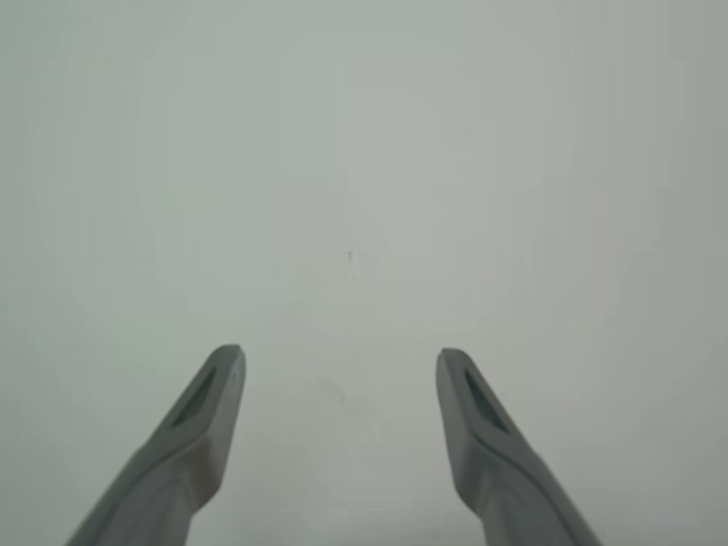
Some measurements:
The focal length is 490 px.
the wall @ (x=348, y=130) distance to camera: 43 cm
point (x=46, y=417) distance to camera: 53 cm
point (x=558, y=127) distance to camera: 42 cm
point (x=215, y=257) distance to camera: 47 cm
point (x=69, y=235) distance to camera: 46 cm
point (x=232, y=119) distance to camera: 42 cm
